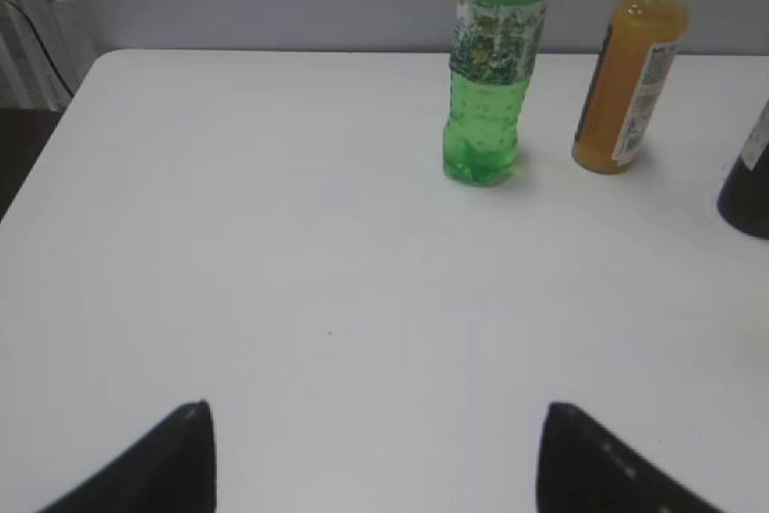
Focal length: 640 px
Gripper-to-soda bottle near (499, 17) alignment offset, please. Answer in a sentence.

You'd go 7.8 centimeters right and 8.2 centimeters up.

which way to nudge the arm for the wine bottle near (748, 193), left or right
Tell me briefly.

Should be right.

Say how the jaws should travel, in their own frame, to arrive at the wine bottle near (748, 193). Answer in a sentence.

Shift 26.2 centimeters right, 3.0 centimeters down and 33.7 centimeters forward.

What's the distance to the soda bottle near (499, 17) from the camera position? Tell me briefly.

About 38.3 centimeters from the camera.

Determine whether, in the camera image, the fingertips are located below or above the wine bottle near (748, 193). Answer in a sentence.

The fingertips appear below the wine bottle near (748, 193) in the camera image.

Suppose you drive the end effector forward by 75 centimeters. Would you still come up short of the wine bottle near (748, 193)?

no

